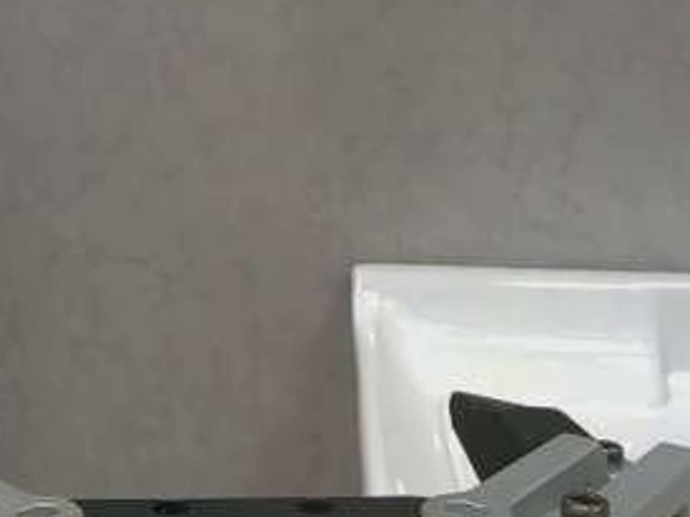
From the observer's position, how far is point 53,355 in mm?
778

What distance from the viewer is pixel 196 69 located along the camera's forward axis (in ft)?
2.322

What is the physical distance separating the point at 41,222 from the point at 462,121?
1.063 feet

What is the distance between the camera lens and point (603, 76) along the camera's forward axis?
0.722 metres

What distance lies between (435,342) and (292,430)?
153 millimetres

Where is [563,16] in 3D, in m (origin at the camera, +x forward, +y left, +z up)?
(0.707, -0.147, 0.168)

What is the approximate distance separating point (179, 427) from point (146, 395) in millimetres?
38

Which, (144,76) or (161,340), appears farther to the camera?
(161,340)

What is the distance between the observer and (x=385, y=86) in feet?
2.353

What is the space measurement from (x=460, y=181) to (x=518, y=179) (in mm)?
41

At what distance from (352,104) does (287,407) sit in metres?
0.248

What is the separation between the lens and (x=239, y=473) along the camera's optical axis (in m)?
0.817

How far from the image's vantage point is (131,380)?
787 mm

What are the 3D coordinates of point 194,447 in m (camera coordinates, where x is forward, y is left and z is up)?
(0.809, 0.124, -0.154)

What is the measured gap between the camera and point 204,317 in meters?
0.771

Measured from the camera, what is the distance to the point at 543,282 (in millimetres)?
747

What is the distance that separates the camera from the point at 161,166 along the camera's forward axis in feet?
2.396

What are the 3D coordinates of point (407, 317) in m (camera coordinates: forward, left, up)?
(0.730, -0.042, -0.041)

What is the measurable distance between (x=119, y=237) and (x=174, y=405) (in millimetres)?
147
